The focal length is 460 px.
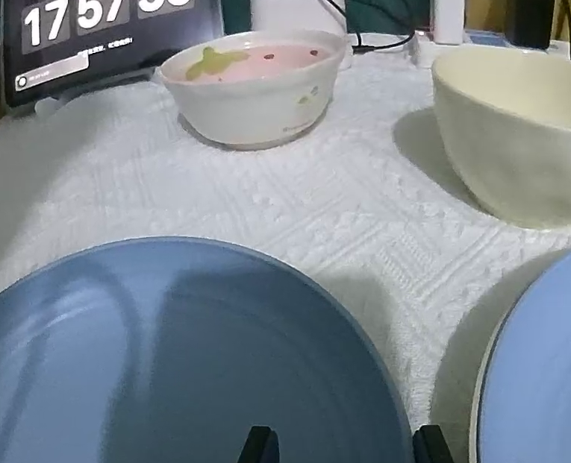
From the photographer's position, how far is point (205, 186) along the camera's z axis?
0.260 m

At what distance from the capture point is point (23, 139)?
380 mm

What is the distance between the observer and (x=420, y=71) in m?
0.383

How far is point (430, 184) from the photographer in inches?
9.38

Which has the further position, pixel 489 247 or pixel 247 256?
pixel 489 247

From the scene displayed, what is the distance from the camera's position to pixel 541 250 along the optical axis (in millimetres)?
189

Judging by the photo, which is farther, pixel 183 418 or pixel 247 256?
pixel 247 256

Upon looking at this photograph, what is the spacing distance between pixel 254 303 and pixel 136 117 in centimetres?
25.7

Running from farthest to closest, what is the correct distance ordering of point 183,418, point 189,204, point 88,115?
point 88,115, point 189,204, point 183,418

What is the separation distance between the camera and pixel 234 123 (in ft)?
0.862

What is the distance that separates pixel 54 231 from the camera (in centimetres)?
24.9

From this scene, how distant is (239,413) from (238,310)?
0.134ft

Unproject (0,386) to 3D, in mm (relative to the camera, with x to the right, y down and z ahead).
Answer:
(-120, 56, 155)

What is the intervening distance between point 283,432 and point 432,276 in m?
0.093

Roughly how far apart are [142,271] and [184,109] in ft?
0.418

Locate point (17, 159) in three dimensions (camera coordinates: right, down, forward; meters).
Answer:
(-0.230, -0.071, 0.344)

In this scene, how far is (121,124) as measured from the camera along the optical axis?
0.353m

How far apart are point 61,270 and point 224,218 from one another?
8.7cm

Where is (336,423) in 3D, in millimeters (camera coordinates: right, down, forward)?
(14, 57, 127)

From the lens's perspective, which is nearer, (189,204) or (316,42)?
(189,204)

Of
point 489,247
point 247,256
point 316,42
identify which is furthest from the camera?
point 316,42

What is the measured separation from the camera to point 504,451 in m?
0.103

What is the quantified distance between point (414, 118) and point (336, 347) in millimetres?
215
